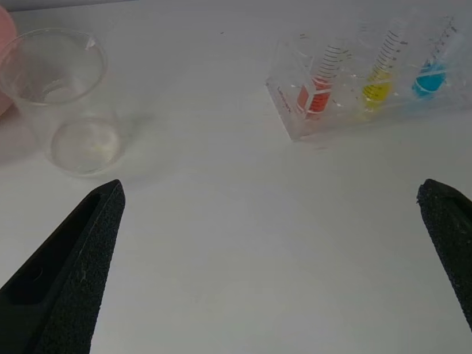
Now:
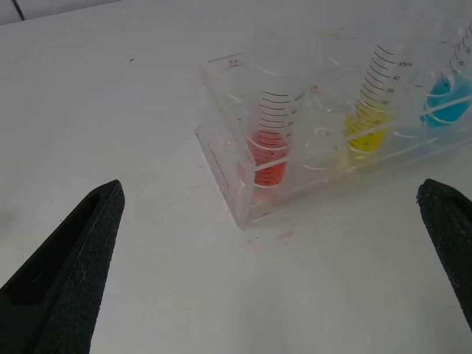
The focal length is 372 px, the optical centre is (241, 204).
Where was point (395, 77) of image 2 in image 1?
[398, 50]
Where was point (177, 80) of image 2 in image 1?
[254, 48]
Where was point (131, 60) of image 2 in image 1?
[222, 31]
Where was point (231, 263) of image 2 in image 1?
[286, 159]
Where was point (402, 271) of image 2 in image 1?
[391, 177]
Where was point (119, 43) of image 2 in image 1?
[214, 20]
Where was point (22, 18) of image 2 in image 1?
out of view
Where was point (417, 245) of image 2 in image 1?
[402, 164]
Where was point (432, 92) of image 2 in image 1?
[421, 70]
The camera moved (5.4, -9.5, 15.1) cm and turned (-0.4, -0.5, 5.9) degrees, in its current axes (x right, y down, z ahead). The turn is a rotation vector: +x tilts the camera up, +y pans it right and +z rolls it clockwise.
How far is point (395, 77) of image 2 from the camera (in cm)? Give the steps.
In image 1: (398, 50)
Lens distortion: small
With the camera's turn undone = (398, 50) rotated by (0.4, 0.5, -5.9) degrees = (385, 31)
Disparity in y = 31 - 77 = -46 px
Pixels from centre = 31 - 204 = -173 px
Depth = (focal length · move down - pixels from centre · move ahead) / disparity = (372 · (-9.5) - (-173) · 15.1) / (-46) = (-3534 - (-2612.3)) / (-46) = -921.7 / (-46) = 20.0 cm
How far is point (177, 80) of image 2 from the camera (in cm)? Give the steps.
In image 1: (254, 48)
Lens distortion: small
With the camera's turn undone = (254, 48) rotated by (0.4, 0.5, -5.9) degrees = (241, 44)
Disparity in x = 241 - 177 = 64 px
Pixels from centre = 241 - 241 = 0 px
Depth = (focal length · move right - pixels from centre · move ahead) / disparity = (372 · 5.4 - 0 · 15.1) / 64 = (2008.8 - 0) / 64 = 2008.8 / 64 = 31.4 cm
